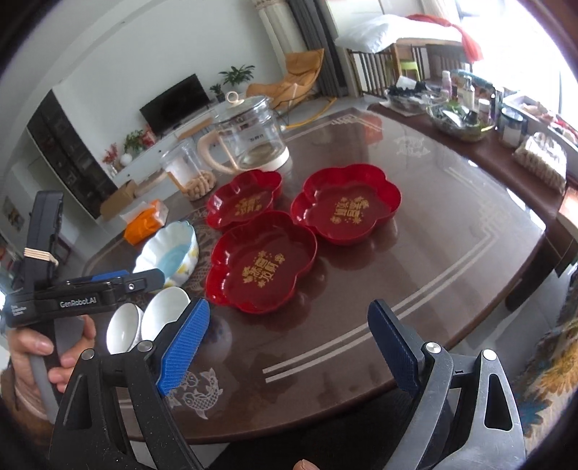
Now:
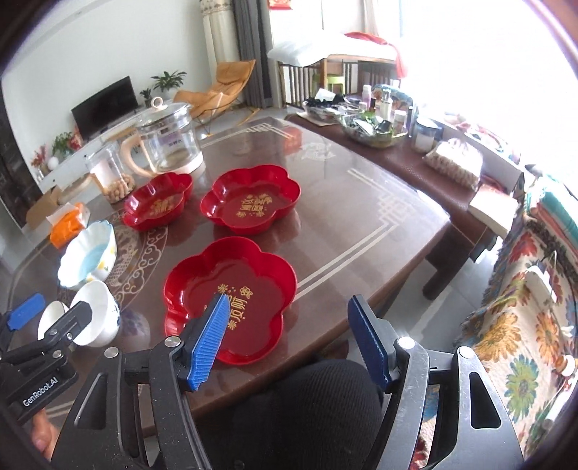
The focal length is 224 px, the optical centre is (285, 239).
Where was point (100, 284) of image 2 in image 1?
[178, 291]
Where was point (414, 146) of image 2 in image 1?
[502, 140]
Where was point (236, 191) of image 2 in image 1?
[328, 192]
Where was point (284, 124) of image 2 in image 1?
[367, 115]
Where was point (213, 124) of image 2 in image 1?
[291, 116]
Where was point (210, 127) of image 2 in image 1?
[288, 118]
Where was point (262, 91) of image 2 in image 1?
[336, 80]
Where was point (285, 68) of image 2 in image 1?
[356, 55]
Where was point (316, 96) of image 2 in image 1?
[397, 84]
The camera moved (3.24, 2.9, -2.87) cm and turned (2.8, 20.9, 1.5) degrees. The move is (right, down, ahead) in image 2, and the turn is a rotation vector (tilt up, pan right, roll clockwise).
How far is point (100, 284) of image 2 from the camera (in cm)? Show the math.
In image 1: (178, 291)
Lens distortion: too large to triangulate
Depth by eye ≈ 25.8 cm
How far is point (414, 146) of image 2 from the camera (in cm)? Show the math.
In image 1: (502, 140)
Lens distortion: too large to triangulate
Depth by eye ≈ 65.7 cm
